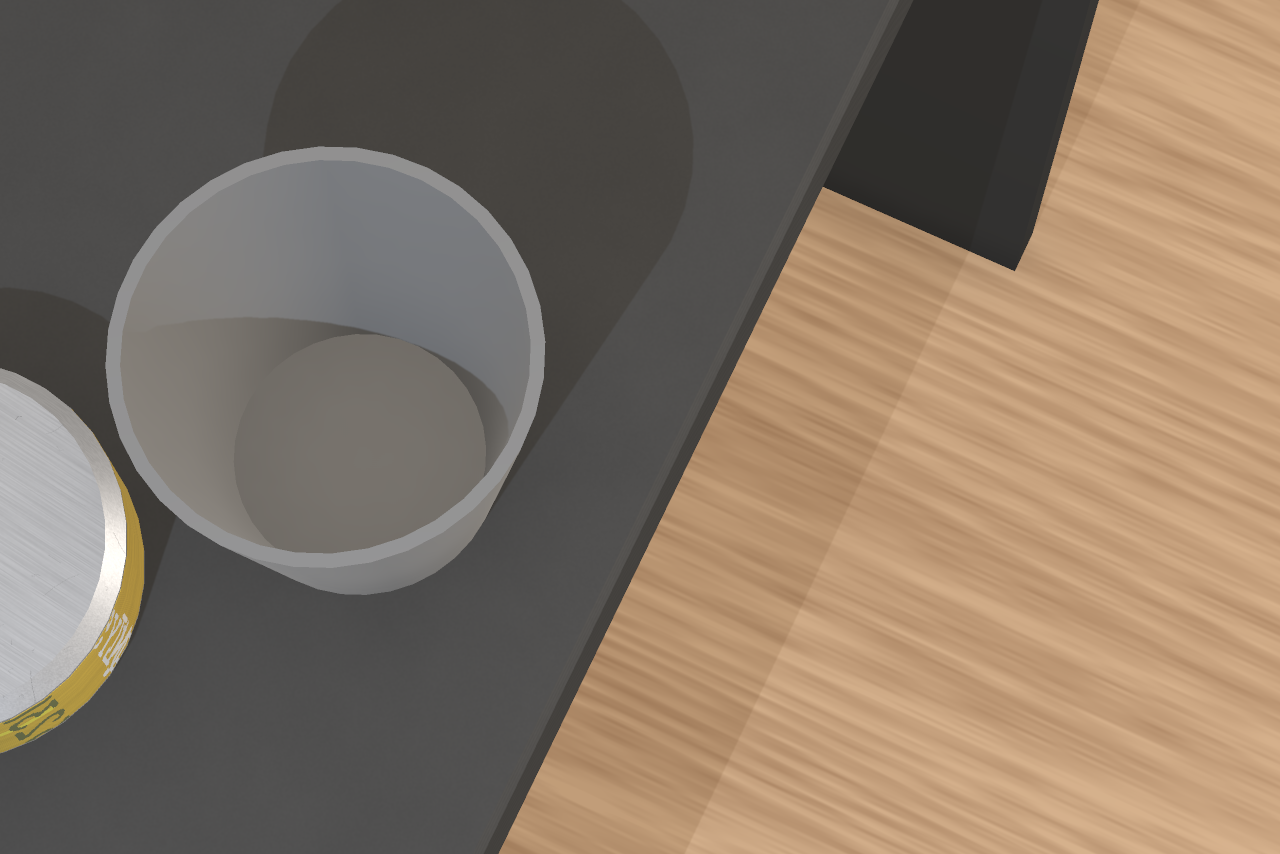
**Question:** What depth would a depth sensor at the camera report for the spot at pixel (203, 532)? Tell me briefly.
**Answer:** Its depth is about 28.6 inches.

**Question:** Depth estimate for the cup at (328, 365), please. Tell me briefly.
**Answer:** The camera is 32.2 inches from the cup at (328, 365).

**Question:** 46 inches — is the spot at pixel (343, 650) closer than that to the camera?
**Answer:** Yes

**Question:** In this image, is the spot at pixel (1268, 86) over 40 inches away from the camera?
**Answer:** Yes

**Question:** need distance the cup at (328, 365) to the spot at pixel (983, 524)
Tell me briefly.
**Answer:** Around 32.9 inches, point to point.

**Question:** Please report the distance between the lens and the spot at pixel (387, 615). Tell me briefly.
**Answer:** It's about 31.8 inches away.

